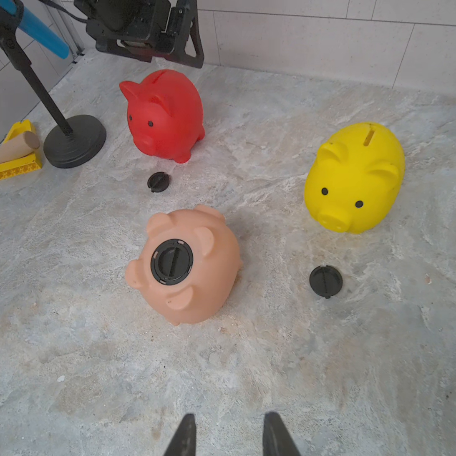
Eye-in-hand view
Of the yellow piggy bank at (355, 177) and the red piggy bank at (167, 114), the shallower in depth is the yellow piggy bank.
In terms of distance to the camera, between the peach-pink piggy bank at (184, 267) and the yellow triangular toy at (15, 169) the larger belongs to the yellow triangular toy.
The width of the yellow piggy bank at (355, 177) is 9.1 centimetres.
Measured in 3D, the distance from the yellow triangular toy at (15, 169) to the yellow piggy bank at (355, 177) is 56.7 centimetres.
